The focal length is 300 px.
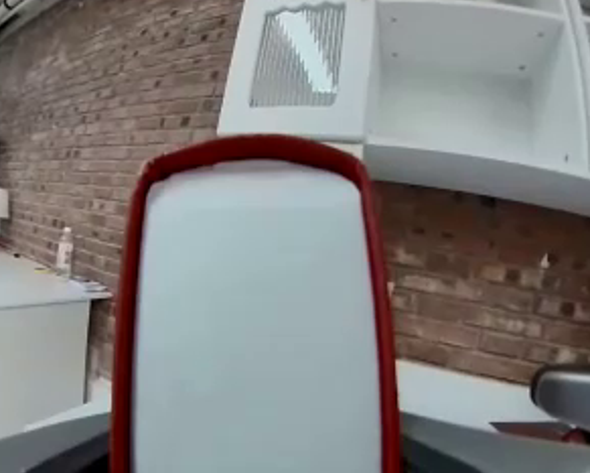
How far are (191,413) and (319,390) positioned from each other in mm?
30

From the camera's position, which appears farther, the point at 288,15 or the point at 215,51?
the point at 215,51

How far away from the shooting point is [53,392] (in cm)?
83.7

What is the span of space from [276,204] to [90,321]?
1392 millimetres

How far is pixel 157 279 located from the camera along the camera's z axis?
0.233ft

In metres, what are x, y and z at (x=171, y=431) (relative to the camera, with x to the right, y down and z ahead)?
(-0.027, 0.045, 0.058)

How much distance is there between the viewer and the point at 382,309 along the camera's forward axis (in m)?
0.073

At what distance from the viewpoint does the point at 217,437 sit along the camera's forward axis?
0.194ft

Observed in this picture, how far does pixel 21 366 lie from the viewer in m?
0.716

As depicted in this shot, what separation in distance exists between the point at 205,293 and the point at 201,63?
4.020 ft

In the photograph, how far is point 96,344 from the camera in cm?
108.5

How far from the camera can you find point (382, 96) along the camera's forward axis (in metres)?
0.783

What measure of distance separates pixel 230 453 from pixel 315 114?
570 mm

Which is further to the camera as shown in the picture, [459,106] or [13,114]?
[13,114]

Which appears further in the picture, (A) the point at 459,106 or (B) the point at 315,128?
(A) the point at 459,106

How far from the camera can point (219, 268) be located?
7.3 centimetres

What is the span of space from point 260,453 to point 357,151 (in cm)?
53.5

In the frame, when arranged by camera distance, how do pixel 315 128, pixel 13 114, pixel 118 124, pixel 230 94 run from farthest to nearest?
pixel 13 114, pixel 118 124, pixel 230 94, pixel 315 128

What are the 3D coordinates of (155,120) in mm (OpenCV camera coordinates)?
(-535, -463, 1083)

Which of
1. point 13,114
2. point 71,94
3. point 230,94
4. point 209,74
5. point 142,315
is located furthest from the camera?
point 13,114

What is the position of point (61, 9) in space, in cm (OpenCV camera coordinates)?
(-149.4, -158.7, 144.1)

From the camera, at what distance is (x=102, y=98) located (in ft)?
3.917

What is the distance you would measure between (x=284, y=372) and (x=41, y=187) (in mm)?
1832
